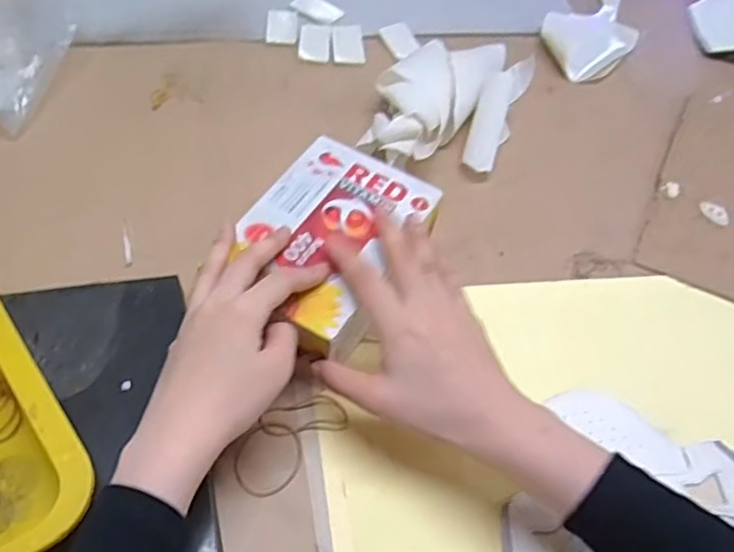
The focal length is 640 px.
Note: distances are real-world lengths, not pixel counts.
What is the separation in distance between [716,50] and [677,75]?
77mm

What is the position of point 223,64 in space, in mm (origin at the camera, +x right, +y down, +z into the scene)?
(-144, -200, 642)

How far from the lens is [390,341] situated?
1.283 ft

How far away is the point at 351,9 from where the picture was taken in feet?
2.350

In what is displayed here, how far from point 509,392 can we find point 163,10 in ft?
1.780

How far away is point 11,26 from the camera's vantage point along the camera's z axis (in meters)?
0.586

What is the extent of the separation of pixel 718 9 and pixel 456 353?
1.904 ft

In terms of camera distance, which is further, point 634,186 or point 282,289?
point 634,186

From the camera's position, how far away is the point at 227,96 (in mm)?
615

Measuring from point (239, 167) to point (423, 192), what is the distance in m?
0.175

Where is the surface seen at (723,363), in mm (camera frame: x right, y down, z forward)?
(261, 71, 510)

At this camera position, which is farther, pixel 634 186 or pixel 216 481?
pixel 634 186

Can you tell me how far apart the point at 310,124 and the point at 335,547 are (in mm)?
378

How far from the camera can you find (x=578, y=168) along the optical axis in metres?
0.613

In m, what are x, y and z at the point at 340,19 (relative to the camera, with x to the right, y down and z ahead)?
(-0.034, -0.254, 0.697)

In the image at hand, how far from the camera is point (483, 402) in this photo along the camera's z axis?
1.217ft

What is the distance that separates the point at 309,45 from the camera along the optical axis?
66.9cm

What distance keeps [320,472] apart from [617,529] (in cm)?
17.7

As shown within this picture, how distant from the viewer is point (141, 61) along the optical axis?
2.045ft

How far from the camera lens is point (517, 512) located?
0.401 meters
